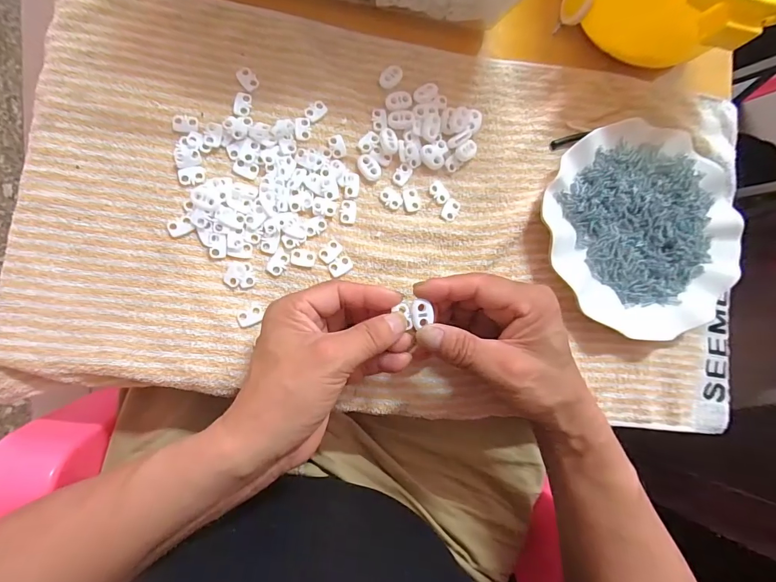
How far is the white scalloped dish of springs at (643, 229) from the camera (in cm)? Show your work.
Opposite edges: (638, 118), (638, 340)
Actual span ≈ 19.4 cm
Apparent span = 340 − 118 = 222 px
Focal length ≈ 390 px
Distance = focal length × actual span / apparent span = 390 × 19.4 / 222 = 34.1 cm
